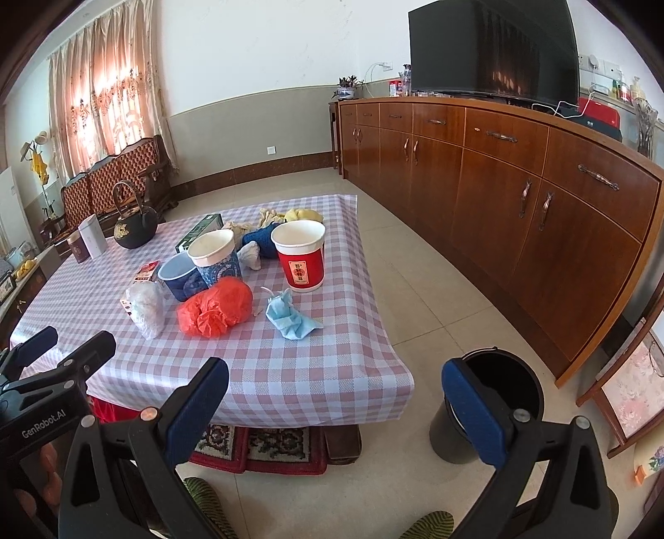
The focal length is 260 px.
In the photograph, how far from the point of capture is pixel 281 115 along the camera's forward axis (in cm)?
220.8

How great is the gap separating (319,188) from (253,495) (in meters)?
2.174

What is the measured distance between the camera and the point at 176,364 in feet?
0.856

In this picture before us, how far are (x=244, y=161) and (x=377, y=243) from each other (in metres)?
1.976

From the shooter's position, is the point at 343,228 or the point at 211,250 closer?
the point at 211,250

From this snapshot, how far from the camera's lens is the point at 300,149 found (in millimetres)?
2511

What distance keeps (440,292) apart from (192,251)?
946 mm

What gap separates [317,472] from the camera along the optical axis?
1.450 feet

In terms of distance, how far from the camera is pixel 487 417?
0.218ft

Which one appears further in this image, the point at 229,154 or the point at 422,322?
the point at 229,154

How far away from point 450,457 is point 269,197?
2.139 m

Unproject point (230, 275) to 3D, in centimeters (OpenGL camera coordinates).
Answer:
(-14.4, 1.4, -33.1)

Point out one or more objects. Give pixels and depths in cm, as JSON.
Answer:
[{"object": "black bin", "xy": [518, 383], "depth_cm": 45.3}, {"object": "long wooden sideboard", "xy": [518, 174], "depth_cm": 61.4}]

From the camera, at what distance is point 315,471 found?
44.3 centimetres

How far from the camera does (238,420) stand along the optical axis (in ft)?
0.931

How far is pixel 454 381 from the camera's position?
3.70 inches

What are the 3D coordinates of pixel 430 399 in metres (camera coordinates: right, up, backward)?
(0.278, -0.332, -0.652)

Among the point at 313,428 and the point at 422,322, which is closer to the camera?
the point at 313,428
